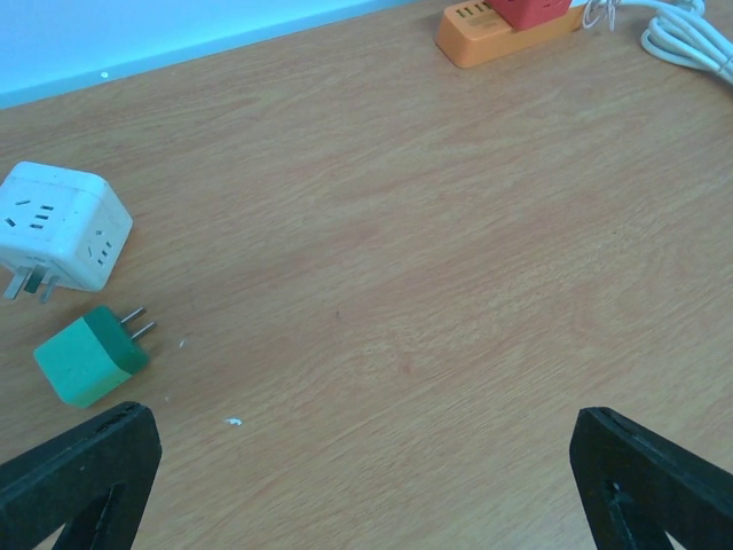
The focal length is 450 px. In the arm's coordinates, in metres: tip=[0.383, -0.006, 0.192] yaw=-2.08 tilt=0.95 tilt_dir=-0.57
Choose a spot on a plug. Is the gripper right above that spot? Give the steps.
Plug: at (93, 355)
Spot straight below the gripper: (339, 481)
Error right in the image ≈ -0.142 m
Error up in the image ≈ 0.059 m
Image right, in the arm's axes = (cos(yaw), sin(yaw)) = (cos(-2.08), sin(-2.08)) = (-0.487, -0.873)
Image up, in the arm's axes = (-sin(yaw), cos(yaw)) = (0.873, -0.487)
Move = error right × image right + error up × image up = -0.142 × (-0.487, -0.873) + 0.059 × (0.873, -0.487) = (0.121, 0.095) m
Target = tip + move = (0.383, -0.006) + (0.121, 0.095) = (0.504, 0.089) m
Length of the move = √(0.121² + 0.095²) = 0.154 m
Lined up (within 0.02 m)? 0.154 ≥ 0.02, so no
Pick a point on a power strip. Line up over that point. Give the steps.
Power strip: at (474, 34)
Spot straight below the gripper: (339, 481)
Error right in the image ≈ 0.104 m
Error up in the image ≈ 0.362 m
Image right, in the arm's axes = (cos(yaw), sin(yaw)) = (cos(-2.08), sin(-2.08)) = (-0.487, -0.873)
Image up, in the arm's axes = (-sin(yaw), cos(yaw)) = (0.873, -0.487)
Move = error right × image right + error up × image up = 0.104 × (-0.487, -0.873) + 0.362 × (0.873, -0.487) = (0.265, -0.267) m
Target = tip + move = (0.383, -0.006) + (0.265, -0.267) = (0.648, -0.273) m
Length of the move = √(0.265² + (-0.267)²) = 0.376 m
Lined up before moving (within 0.02 m)? 0.376 ≥ 0.02, so no
